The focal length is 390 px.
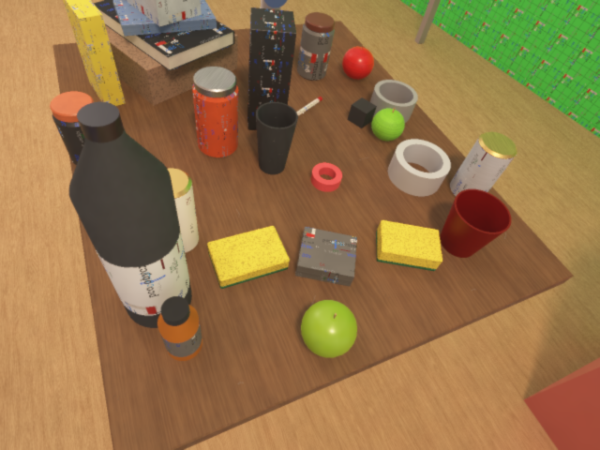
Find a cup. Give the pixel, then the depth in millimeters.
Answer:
(478,216), 663 millimeters

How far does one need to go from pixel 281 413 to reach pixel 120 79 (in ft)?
3.35

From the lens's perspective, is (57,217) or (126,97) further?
(57,217)

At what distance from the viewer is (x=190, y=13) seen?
2.495ft

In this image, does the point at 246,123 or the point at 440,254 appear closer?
the point at 440,254

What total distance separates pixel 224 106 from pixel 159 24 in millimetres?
244

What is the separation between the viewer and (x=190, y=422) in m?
0.46

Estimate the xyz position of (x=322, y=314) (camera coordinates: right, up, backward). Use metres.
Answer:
(0.028, -0.112, -0.494)

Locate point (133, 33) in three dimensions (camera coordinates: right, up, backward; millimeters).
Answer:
(-312, 359, -738)

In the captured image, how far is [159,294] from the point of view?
0.46 meters

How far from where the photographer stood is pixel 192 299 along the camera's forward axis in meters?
0.55

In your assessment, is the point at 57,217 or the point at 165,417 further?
the point at 57,217

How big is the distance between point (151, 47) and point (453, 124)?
191.8 centimetres

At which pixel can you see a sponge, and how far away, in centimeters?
(247,256), 57.6 centimeters

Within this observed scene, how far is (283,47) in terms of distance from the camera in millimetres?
652

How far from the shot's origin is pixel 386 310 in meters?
0.58

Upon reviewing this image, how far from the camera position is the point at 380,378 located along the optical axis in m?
1.32

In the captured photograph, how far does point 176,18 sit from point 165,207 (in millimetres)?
542

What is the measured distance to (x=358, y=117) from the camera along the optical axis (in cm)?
82.3
